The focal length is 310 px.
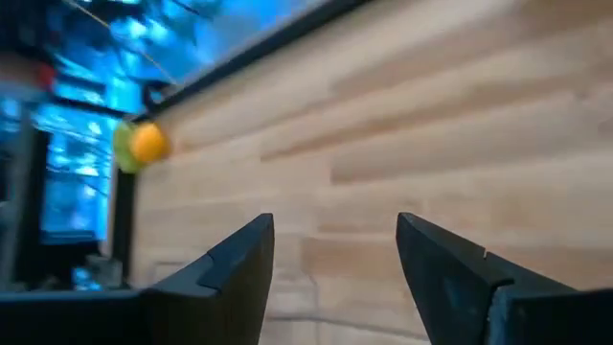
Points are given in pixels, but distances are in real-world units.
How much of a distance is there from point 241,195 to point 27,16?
2.242 meters

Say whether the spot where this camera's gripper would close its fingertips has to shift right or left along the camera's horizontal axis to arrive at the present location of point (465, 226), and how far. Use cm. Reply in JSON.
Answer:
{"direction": "right", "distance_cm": 11.0}

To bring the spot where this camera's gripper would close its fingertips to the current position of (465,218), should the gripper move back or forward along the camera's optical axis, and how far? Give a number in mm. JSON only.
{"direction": "forward", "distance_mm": 135}

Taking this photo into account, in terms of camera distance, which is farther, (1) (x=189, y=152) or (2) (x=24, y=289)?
(2) (x=24, y=289)

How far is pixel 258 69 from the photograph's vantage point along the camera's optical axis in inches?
17.13

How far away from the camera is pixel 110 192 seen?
69.3 cm

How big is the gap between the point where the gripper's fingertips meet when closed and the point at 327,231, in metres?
0.224

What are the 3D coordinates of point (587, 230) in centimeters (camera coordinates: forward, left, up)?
(19.8, -17.6, -3.6)

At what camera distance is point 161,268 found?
55.1cm

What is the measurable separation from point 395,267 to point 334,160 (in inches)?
4.86

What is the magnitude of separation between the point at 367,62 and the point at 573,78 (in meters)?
0.171

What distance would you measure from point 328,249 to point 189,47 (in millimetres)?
2571

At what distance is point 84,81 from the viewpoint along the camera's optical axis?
2.832 m

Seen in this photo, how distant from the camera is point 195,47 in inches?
93.46

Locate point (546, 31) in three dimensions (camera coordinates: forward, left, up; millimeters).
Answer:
(224, -169, 104)

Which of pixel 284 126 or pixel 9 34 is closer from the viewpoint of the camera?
pixel 284 126

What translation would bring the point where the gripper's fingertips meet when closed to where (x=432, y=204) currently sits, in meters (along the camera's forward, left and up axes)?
(0.153, -0.090, -0.008)

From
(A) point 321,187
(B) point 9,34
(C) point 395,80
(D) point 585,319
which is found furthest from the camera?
(B) point 9,34

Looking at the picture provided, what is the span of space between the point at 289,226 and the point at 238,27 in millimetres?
2024

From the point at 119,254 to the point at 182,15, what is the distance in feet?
8.253

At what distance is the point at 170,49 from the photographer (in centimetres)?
265.6

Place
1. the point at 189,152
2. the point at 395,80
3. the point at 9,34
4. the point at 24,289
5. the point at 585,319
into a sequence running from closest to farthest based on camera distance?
the point at 585,319
the point at 395,80
the point at 189,152
the point at 24,289
the point at 9,34

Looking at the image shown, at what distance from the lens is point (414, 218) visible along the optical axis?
10.0cm

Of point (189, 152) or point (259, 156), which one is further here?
point (189, 152)

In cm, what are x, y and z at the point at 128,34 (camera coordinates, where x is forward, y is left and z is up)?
(271.6, 162.4, 122.2)

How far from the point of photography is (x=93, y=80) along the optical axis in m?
2.884

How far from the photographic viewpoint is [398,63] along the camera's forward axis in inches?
11.69
